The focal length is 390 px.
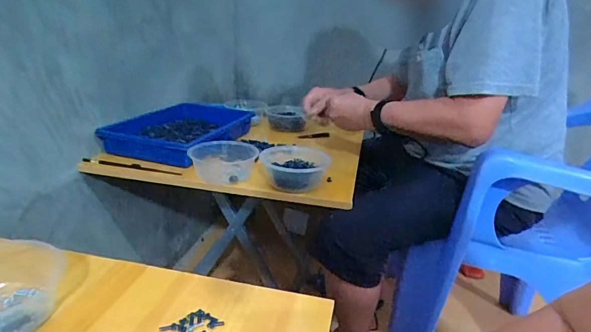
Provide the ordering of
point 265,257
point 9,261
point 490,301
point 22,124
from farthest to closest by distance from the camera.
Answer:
point 490,301, point 265,257, point 22,124, point 9,261

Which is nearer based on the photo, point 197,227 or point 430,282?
point 430,282

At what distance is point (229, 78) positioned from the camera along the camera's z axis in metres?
1.202

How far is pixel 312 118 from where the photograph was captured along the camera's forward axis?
0.874 metres

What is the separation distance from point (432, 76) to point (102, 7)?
0.652 metres

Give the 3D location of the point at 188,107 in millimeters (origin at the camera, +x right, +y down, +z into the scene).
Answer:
(-252, -139, 922)

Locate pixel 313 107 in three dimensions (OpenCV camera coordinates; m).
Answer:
(0.039, -0.127, 0.851)

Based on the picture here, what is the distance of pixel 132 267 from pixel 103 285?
4.3cm

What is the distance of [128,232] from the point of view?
0.967 m

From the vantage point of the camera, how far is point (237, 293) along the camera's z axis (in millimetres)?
465

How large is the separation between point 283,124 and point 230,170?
10.61 inches

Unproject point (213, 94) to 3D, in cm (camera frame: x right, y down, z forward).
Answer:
(-27.0, -23.9, 129.8)

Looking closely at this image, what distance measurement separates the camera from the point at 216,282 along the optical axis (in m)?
0.478

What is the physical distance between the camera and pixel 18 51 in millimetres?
645

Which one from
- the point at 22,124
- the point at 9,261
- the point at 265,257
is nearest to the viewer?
the point at 9,261

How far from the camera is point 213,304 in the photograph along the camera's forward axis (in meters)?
0.444

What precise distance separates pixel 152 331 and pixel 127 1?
0.630 meters

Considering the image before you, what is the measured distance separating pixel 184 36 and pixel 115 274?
62.2 cm

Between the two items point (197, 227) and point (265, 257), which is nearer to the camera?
point (265, 257)

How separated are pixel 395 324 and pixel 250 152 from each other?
17.53 inches

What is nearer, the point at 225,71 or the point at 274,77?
the point at 225,71

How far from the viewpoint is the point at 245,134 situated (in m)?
0.964

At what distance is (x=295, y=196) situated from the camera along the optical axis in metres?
0.716
